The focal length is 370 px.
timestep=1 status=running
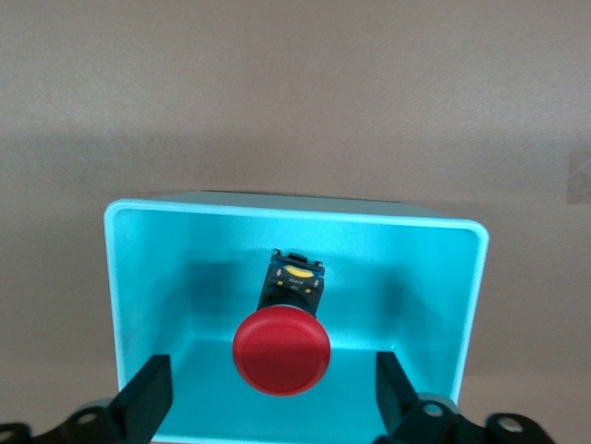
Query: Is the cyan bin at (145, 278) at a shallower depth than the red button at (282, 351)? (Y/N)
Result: N
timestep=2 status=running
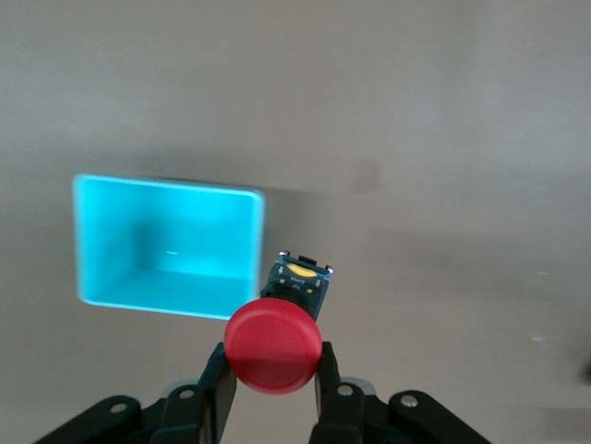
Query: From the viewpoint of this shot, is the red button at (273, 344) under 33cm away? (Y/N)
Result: Y
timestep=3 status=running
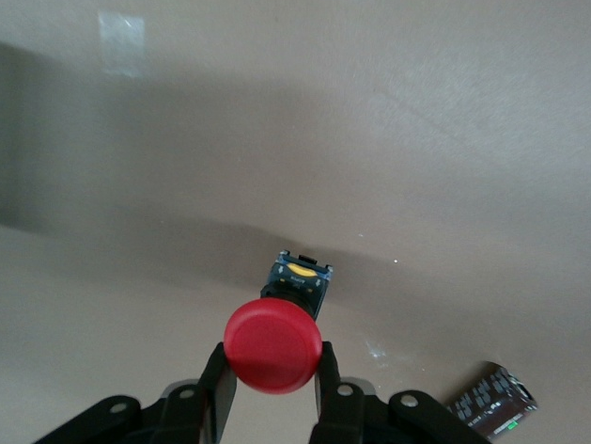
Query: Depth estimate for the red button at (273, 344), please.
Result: 13.9cm
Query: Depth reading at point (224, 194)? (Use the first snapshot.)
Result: 19.5cm
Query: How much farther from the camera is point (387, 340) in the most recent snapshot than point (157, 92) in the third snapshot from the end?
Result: 5.6cm
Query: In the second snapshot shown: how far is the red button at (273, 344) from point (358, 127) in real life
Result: 24.2cm
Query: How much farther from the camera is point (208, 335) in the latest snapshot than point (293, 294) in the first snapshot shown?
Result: 9.6cm
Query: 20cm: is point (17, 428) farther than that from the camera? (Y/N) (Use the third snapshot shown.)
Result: Y
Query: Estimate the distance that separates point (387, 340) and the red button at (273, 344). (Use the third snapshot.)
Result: 13.6cm
